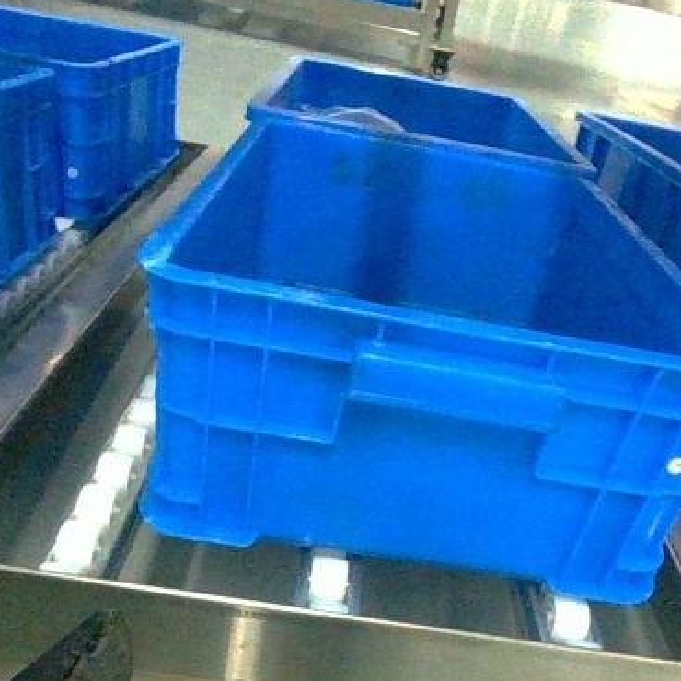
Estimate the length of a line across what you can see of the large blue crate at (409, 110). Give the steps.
True span: about 35.6 cm
Opposite edges: (265, 86), (561, 136)
Span in the image = sqrt((561 - 265)^2 + (136 - 86)^2) = 300 px
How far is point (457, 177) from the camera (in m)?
0.723
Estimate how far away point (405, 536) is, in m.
0.431
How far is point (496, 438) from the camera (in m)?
0.383
